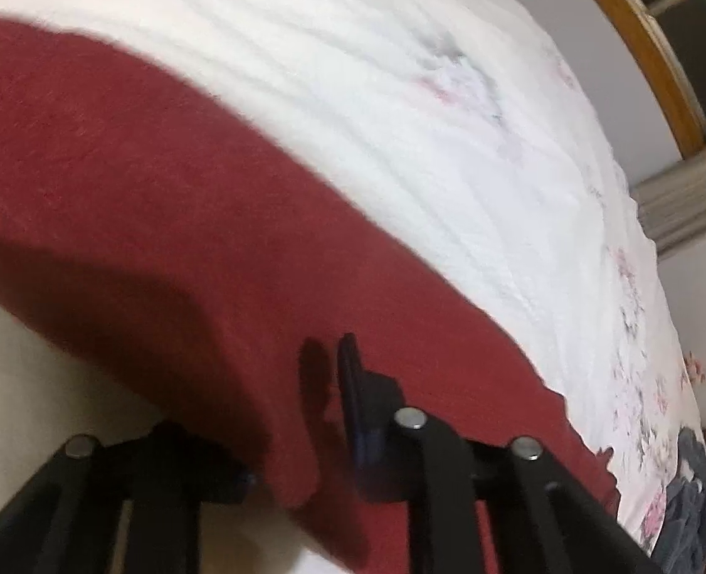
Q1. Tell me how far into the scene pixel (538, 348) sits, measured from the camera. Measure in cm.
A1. about 31.2 cm

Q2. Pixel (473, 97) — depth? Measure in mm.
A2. about 384 mm

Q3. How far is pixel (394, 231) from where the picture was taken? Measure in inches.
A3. about 8.0 in

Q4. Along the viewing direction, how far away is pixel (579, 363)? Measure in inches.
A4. about 15.9 in

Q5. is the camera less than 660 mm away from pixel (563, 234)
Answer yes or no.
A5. yes

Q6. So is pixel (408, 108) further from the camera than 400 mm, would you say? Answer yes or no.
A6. no

